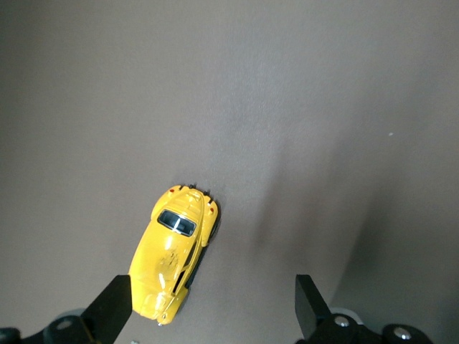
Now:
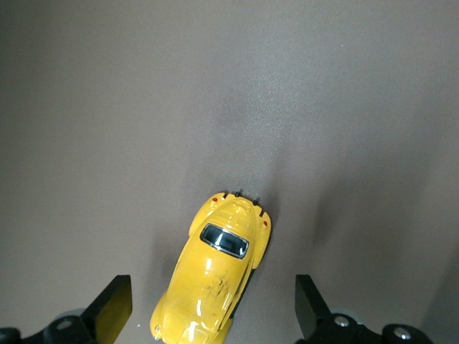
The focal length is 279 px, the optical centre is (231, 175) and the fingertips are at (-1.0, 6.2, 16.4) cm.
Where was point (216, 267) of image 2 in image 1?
[169, 243]
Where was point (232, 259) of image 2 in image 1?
[182, 237]
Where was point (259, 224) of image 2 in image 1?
[207, 210]
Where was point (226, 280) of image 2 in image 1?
[176, 253]
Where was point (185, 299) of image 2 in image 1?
[144, 268]
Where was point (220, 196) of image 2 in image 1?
[177, 188]
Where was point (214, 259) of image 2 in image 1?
[167, 237]
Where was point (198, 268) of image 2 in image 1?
[154, 244]
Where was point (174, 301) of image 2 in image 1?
[136, 270]
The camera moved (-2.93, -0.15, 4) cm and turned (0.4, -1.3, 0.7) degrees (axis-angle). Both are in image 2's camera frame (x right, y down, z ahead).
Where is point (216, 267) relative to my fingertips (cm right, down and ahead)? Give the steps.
Match in image 1: (169, 243)
Lens distortion: small
Without the rotation = (169, 243) rotated by (-0.4, 1.3, -0.7) degrees = (176, 245)
Shift in x = 176 - 216 = -40 px
Pixels from centre = 176 - 231 = -55 px
Depth = (focal length · move right - pixels from centre · move ahead) / shift = (279 · (-2.93) - (-55) · 4) / (-40) = (-817.47 - (-220)) / (-40) = -597.47 / (-40) = 14.9 cm
Right of the camera = (x - centre x) · depth / focal length = (216 - 231) · 14.9 / 279 = -0.8 cm
Down from the camera = (y - centre y) · depth / focal length = (267 - 175) · 14.9 / 279 = 4.9 cm
From the fingertips = (right, down, depth) - fingertips = (-0.8, 4.9, 14.9) - (-1.0, 6.2, 16.4) = (0.2, -1.3, -1.5) cm
Would the fingertips close on that exact spot? maybe
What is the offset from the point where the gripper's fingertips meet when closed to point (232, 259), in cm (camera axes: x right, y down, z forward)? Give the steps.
Match in image 1: (182, 237)
Lens distortion: small
Without the rotation = (182, 237) rotated by (-0.4, 1.3, -0.7) degrees = (189, 239)
Shift in x = 189 - 232 = -43 px
Pixels from centre = 189 - 231 = -42 px
Depth = (focal length · move right - pixels from centre · move ahead) / shift = (279 · (-2.93) - (-42) · 4) / (-43) = (-817.47 - (-168)) / (-43) = -649.47 / (-43) = 15.1 cm
Right of the camera = (x - centre x) · depth / focal length = (232 - 231) · 15.1 / 279 = 0.1 cm
Down from the camera = (y - centre y) · depth / focal length = (259 - 175) · 15.1 / 279 = 4.5 cm
From the fingertips = (right, down, depth) - fingertips = (0.1, 4.5, 15.1) - (-1.0, 6.2, 16.4) = (1.1, -1.7, -1.3) cm
Would the fingertips close on that exact spot? maybe
